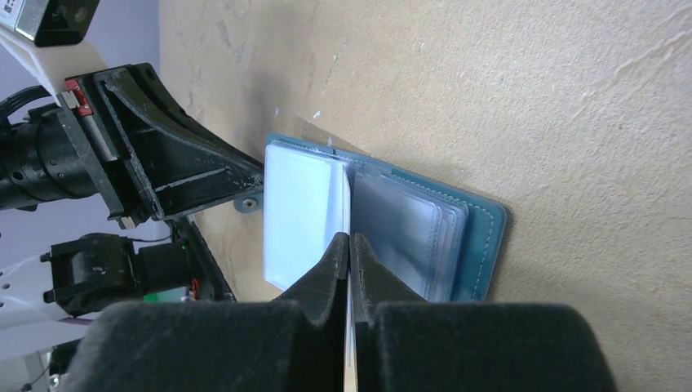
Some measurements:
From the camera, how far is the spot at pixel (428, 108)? 5.9 inches
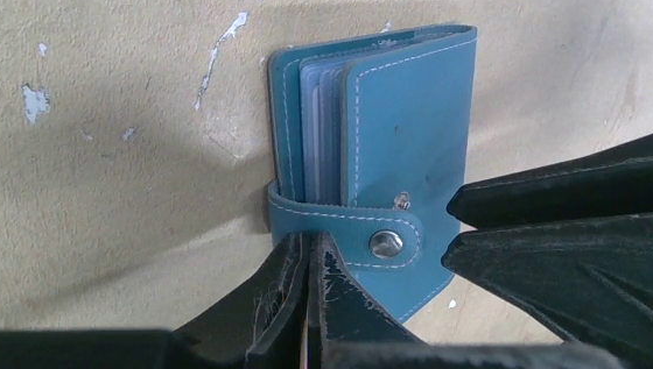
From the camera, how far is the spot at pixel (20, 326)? 5.2 inches
